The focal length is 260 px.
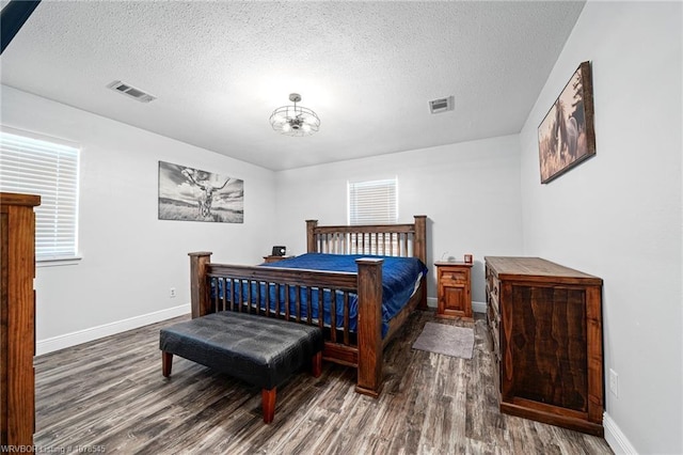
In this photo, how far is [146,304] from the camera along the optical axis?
342 centimetres

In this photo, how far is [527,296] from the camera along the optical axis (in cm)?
163

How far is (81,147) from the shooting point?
9.41 feet

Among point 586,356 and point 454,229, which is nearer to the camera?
point 586,356

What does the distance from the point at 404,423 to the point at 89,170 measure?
395 cm

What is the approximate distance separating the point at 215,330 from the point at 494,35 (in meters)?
2.96

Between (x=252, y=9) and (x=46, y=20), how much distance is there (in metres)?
1.36

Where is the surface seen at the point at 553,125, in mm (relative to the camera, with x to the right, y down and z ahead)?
(1703, -819, 2094)

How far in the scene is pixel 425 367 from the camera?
2.27 m

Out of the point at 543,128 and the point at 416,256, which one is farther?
the point at 416,256

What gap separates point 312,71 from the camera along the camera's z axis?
2.16m

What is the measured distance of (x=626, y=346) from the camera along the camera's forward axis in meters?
1.28

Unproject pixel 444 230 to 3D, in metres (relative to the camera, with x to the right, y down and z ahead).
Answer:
(1.62, 0.04, 4.11)

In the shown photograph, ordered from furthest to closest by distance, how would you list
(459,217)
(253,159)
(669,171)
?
(253,159)
(459,217)
(669,171)

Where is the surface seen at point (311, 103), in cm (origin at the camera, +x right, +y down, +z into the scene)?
(-32, -130, 273)

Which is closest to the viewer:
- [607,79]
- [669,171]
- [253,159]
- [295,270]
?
[669,171]

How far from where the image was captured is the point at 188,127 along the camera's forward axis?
3.34 meters

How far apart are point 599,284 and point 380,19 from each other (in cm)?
205

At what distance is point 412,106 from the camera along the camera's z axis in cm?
283

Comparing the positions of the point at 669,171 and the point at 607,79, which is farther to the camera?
the point at 607,79

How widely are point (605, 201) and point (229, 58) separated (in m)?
2.64

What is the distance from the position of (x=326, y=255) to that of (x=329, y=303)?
2.18 metres

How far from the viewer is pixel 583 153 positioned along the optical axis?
1.60m
